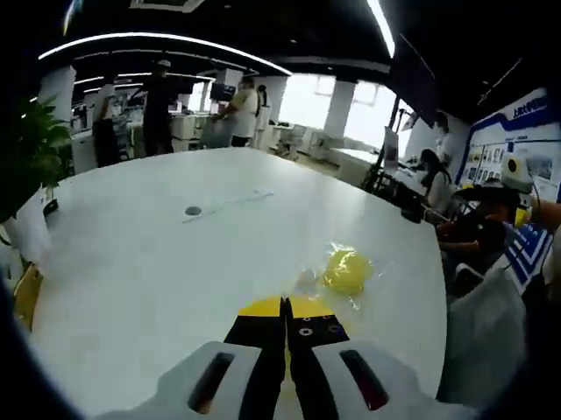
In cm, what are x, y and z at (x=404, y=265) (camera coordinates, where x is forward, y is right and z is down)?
(36.9, 29.4, 13.5)

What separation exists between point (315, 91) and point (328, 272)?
5.707 m

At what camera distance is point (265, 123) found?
3.460 metres

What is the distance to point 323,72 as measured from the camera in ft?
13.739

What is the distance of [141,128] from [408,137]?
5.573 m

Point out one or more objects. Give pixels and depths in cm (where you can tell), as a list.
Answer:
- plant [28,153]
- round sample [347,269]: 28.3 cm
- yellow block [308,305]: 8.8 cm

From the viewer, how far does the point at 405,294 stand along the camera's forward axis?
285mm

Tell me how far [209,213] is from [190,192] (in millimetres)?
126

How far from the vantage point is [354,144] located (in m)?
4.404

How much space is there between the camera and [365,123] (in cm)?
417.4

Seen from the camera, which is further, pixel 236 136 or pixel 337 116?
pixel 337 116

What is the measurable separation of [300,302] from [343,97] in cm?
548.6

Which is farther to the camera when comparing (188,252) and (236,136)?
(236,136)

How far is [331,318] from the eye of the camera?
0.074m

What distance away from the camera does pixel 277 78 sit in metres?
5.095

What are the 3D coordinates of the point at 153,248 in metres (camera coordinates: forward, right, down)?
(0.276, -0.240, 0.070)

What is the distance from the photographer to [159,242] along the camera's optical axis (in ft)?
0.956

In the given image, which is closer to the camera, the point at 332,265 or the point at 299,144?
the point at 332,265
